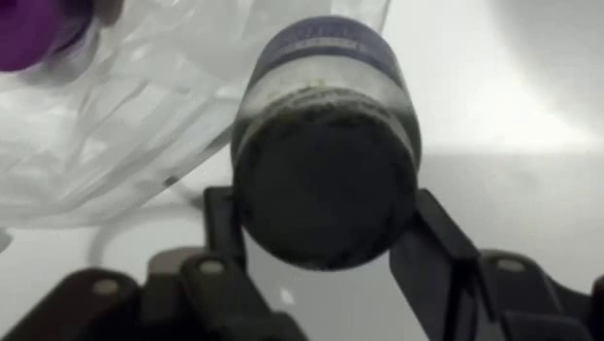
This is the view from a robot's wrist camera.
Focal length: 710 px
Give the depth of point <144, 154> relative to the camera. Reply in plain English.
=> I'd estimate 11.4 in.
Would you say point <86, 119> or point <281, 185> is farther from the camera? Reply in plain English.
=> point <86, 119>
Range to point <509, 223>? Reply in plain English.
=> Point <509, 223> sits about 13.2 in away.
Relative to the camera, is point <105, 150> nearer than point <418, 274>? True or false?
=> false
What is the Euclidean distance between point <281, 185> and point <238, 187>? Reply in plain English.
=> ~0.4 in
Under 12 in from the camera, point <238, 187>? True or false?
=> true
